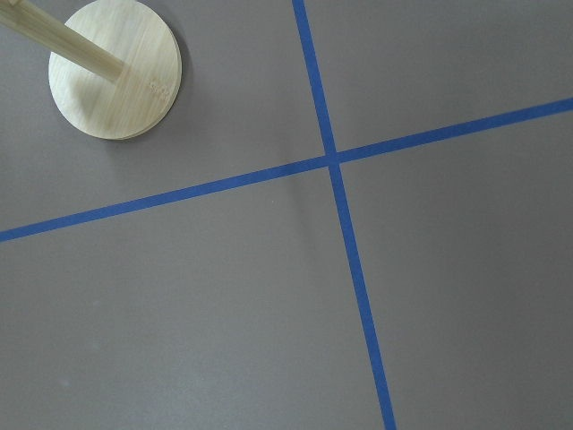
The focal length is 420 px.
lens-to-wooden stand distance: 37.8 cm
